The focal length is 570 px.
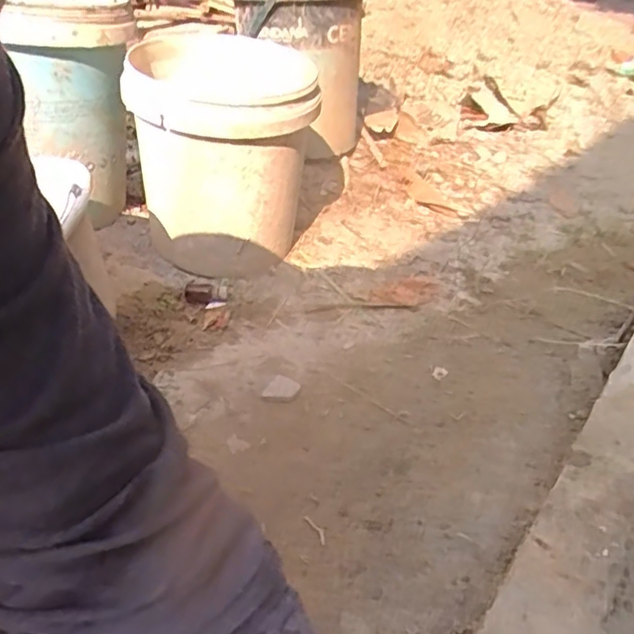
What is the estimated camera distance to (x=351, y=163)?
4.633 feet

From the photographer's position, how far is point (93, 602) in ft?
0.725

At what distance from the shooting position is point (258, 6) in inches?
46.57

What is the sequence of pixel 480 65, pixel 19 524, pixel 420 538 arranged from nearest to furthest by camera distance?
pixel 19 524, pixel 420 538, pixel 480 65

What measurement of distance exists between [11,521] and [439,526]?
517 millimetres

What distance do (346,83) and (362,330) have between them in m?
0.694

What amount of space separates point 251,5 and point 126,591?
123.5 centimetres

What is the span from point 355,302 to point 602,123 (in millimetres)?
1585

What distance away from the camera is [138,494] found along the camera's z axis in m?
0.224

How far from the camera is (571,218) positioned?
1346 mm

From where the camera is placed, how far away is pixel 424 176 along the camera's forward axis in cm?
143.5

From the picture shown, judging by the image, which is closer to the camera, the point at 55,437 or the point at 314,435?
the point at 55,437

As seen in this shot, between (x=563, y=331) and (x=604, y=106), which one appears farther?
(x=604, y=106)

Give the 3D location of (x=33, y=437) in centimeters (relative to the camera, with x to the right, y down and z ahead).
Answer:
(-9.7, 4.1, 19.6)

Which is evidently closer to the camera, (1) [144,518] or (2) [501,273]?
(1) [144,518]

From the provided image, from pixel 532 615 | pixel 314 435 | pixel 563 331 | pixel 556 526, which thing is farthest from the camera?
pixel 563 331

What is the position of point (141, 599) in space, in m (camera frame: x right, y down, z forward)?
(-0.069, 0.111, 0.225)

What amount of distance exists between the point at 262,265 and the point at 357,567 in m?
0.565

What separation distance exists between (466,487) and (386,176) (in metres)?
0.911

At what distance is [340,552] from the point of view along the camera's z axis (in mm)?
596

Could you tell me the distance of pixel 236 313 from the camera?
93.8cm

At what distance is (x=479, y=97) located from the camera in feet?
6.634

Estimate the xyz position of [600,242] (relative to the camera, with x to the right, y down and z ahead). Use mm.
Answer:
(596, -157, 1208)
